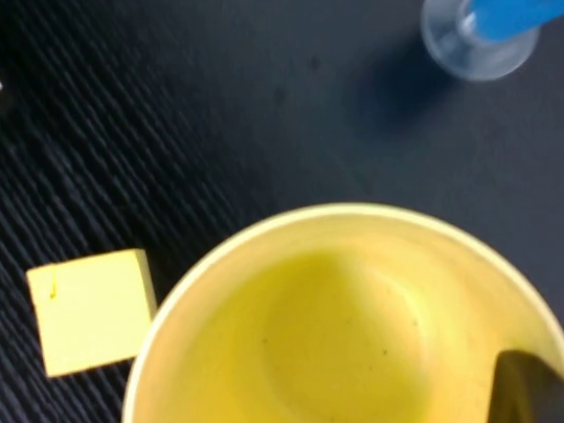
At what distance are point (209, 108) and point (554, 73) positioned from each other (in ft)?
0.55

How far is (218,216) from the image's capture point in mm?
278

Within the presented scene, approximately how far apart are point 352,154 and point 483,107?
6.9 cm

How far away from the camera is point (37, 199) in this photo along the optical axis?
0.27 metres

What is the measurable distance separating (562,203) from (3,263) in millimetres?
253

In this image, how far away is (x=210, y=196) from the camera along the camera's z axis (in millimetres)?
279

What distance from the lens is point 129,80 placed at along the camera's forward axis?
27.8cm

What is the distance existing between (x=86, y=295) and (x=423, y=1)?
0.665 ft

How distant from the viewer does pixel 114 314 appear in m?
0.23

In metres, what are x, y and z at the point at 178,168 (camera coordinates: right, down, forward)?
(-0.045, -0.019, 0.278)

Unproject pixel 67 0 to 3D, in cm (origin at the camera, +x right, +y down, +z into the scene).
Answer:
(-9.3, -9.1, 27.8)

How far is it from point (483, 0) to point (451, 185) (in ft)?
0.27

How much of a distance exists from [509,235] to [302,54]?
12.7 centimetres

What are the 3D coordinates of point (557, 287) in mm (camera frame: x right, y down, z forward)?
(129, 36, 296)

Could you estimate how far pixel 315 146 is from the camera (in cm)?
28.7

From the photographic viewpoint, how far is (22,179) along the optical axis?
0.27m

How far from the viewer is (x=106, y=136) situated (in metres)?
0.28

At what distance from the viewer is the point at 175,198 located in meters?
0.28
